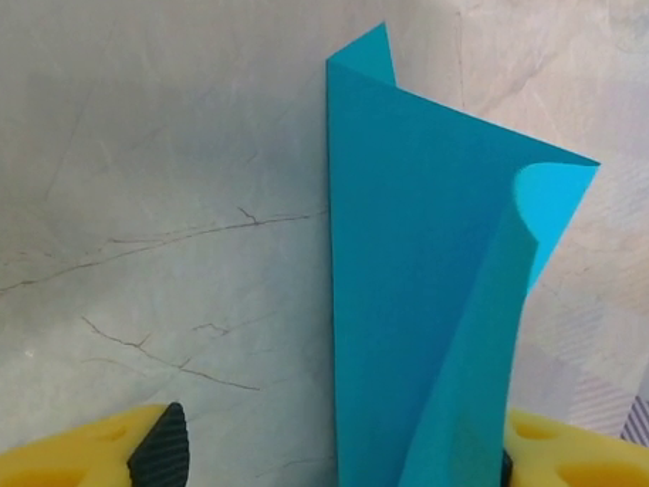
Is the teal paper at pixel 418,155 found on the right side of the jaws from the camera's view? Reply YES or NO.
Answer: YES
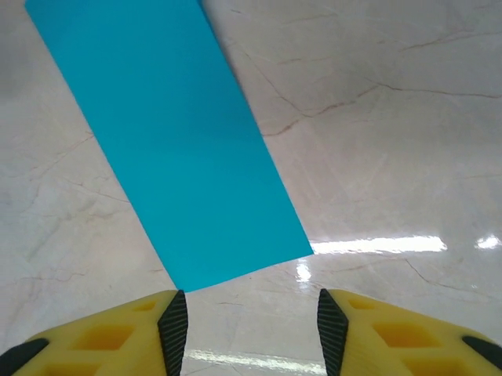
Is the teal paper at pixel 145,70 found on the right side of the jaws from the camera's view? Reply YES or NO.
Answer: NO
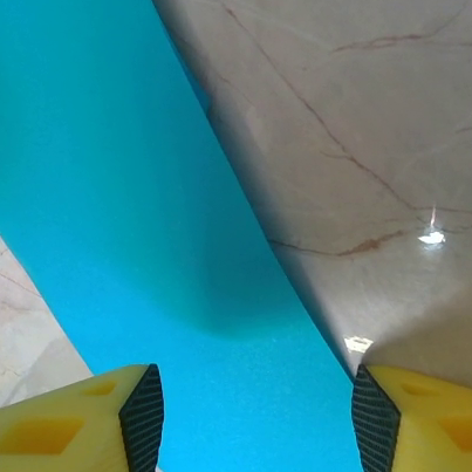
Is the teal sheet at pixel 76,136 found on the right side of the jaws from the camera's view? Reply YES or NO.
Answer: NO
